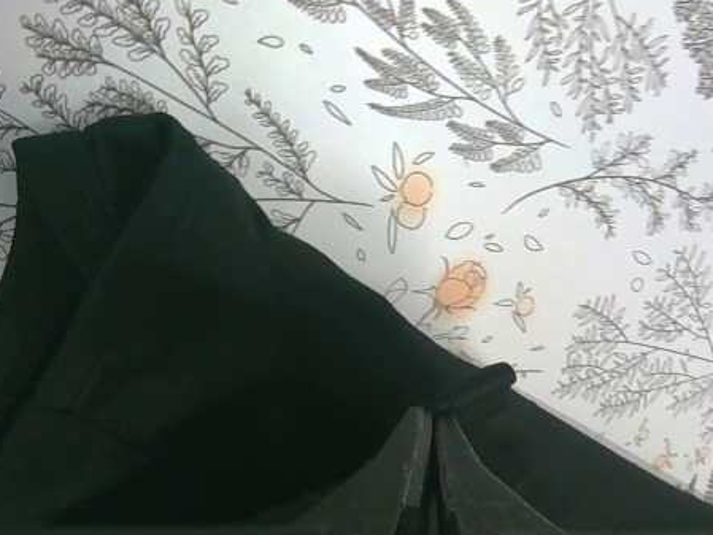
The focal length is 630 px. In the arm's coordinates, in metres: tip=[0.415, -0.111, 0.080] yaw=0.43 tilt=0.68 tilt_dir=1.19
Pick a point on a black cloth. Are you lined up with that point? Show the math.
Black cloth: pixel (178, 367)
Going straight down, the gripper lands at: (346, 346)
Gap right in the picture ≈ -0.048 m
Gap up in the picture ≈ 0.003 m
Picture right, in the arm's axes = (cos(yaw), sin(yaw)) = (cos(0.43), sin(0.43)) = (0.909, 0.417)
Picture up, in the arm's axes = (-sin(yaw), cos(yaw)) = (-0.417, 0.909)
Move = gap right · picture right + gap up · picture up = -0.048 · (0.909, 0.417) + 0.003 · (-0.417, 0.909) = (-0.045, -0.017) m
New position = tip + move = (0.415, -0.111) + (-0.045, -0.017) = (0.370, -0.128) m
Length of the move = √((-0.045)² + (-0.017)²) = 0.048 m
Lined up (within 0.02 m)? 0.048 ≥ 0.02, so no
